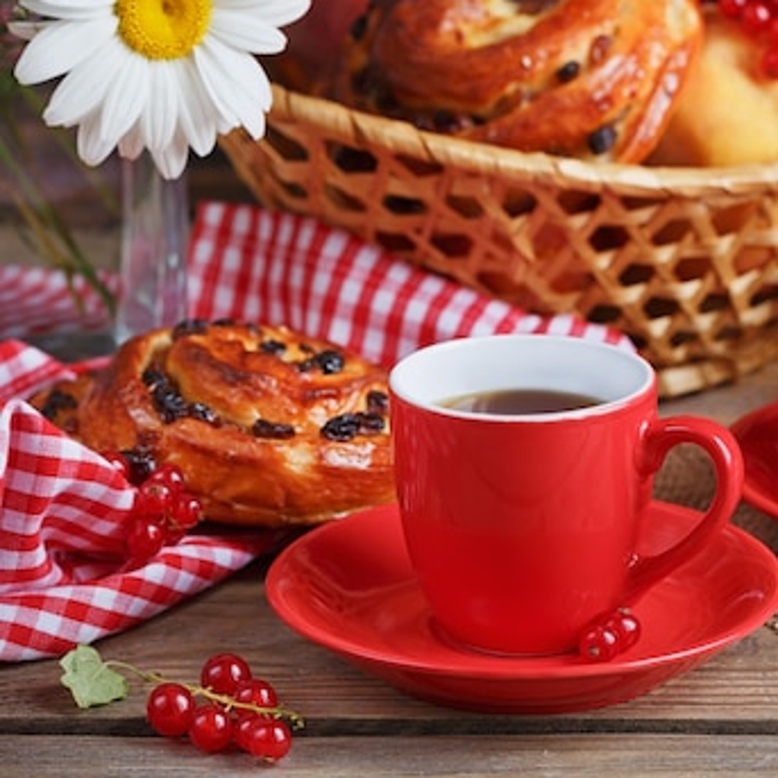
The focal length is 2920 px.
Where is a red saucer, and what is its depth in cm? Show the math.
Pixel: (420, 663)
Endpoints: (271, 604), (760, 622)
Size in the image = sqrt((760 - 271)^2 + (622 - 604)^2) = 489 px
True size ≈ 12.9 cm
Distance from the camera = focal length * true size / size in the image = 2920 * 12.9 / 489 = 77.0 cm
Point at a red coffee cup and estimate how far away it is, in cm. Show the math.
Pixel: (536, 484)
Endpoints: (495, 339), (577, 643)
Size in the image = sqrt((577 - 495)^2 + (643 - 339)^2) = 315 px
True size ≈ 8.1 cm
Distance from the camera = focal length * true size / size in the image = 2920 * 8.1 / 315 = 75.1 cm
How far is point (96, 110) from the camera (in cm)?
82.3
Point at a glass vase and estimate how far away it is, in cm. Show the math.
Pixel: (153, 250)
Endpoints: (146, 332), (150, 157)
Size in the image = sqrt((150 - 146)^2 + (332 - 157)^2) = 175 px
True size ≈ 5.9 cm
Distance from the camera = focal length * true size / size in the image = 2920 * 5.9 / 175 = 98.4 cm
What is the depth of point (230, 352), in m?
0.86
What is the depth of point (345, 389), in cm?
85.8
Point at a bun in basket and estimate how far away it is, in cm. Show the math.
Pixel: (531, 44)
Endpoints: (345, 57), (699, 30)
Size in the image = sqrt((699 - 345)^2 + (57 - 30)^2) = 355 px
True size ≈ 11.5 cm
Distance from the camera = focal length * true size / size in the image = 2920 * 11.5 / 355 = 94.6 cm
